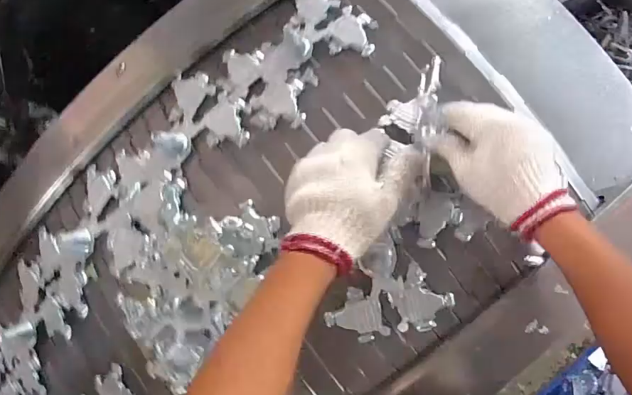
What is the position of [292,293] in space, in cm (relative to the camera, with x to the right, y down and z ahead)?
(-2.1, 8.3, 37.3)

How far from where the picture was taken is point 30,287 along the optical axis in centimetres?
55.9

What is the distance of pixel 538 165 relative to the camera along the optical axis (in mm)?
368

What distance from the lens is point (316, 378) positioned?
50.1 cm

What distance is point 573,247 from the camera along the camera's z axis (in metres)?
0.325

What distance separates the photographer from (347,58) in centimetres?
55.0

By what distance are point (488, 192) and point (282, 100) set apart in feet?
0.938

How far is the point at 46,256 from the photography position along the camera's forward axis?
0.565 metres

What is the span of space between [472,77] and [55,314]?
662 millimetres

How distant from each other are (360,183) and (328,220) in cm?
4.6

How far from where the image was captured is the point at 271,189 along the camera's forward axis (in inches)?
21.29

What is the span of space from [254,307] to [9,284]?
19.63 inches

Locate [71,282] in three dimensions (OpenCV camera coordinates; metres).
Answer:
(-0.360, 0.104, 0.556)

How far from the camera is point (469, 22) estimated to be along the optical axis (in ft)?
2.544

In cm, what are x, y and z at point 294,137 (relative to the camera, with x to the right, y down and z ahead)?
(-2.8, -7.6, 54.6)

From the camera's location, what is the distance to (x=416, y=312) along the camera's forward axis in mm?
480
